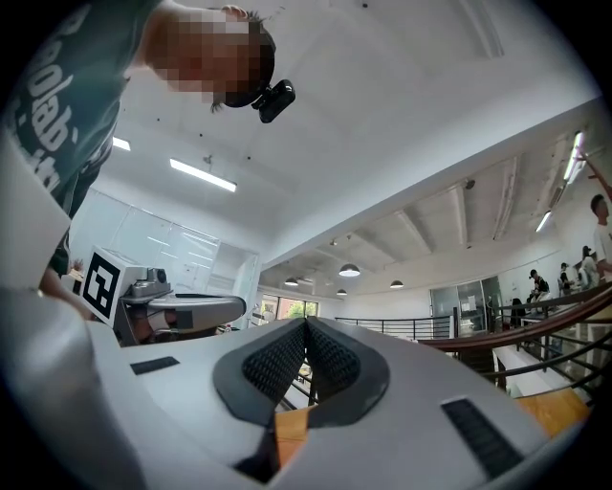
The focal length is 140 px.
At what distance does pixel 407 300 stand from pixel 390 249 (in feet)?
6.291

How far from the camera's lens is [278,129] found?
1.987m

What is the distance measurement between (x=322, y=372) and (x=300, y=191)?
299.0 centimetres

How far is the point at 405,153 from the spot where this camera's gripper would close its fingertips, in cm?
165.0

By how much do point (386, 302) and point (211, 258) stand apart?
5653mm

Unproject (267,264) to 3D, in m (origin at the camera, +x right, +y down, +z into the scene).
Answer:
(-0.916, 0.456, 3.325)

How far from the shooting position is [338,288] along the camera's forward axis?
567.1 cm

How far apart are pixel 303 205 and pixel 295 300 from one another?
13.518 ft

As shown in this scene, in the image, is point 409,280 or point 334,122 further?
point 409,280

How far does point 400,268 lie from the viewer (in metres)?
4.654

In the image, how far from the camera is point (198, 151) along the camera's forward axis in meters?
2.182

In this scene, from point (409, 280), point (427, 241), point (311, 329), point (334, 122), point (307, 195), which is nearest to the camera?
point (311, 329)

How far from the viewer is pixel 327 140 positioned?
2.089 meters

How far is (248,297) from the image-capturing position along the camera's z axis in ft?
10.206

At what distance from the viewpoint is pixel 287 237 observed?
105.62 inches

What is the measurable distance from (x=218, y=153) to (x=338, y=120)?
226.4 cm

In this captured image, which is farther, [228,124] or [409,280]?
[409,280]

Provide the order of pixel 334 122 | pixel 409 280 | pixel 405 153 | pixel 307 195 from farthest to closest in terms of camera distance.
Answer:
pixel 409 280 → pixel 307 195 → pixel 334 122 → pixel 405 153

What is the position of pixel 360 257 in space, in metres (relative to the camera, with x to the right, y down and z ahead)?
(1.819, 0.428, 4.707)

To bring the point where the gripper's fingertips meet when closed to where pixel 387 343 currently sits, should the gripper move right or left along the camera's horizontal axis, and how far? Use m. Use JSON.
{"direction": "right", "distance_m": 0.047}

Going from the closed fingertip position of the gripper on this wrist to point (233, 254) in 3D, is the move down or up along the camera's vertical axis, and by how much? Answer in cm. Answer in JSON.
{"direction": "down", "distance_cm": 17.6}

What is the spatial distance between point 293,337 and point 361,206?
1491 millimetres

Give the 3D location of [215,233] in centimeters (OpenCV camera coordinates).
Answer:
(-204.2, -27.6, 295.2)

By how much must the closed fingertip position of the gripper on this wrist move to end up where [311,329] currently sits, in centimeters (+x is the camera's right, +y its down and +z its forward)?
(1.1, 0.7, -1.2)

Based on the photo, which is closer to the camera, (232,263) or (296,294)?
(232,263)

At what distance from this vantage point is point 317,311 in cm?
546.9

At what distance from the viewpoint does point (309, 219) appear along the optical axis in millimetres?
2191
